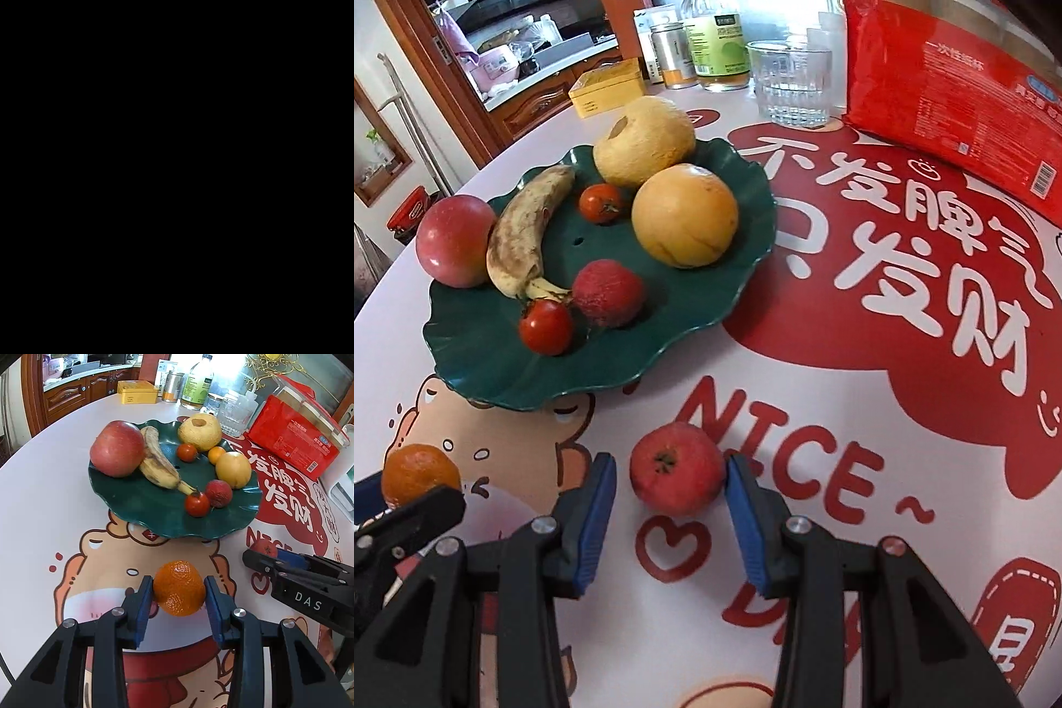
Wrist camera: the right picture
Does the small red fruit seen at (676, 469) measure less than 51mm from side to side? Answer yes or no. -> yes
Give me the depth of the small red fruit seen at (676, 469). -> 0.106m
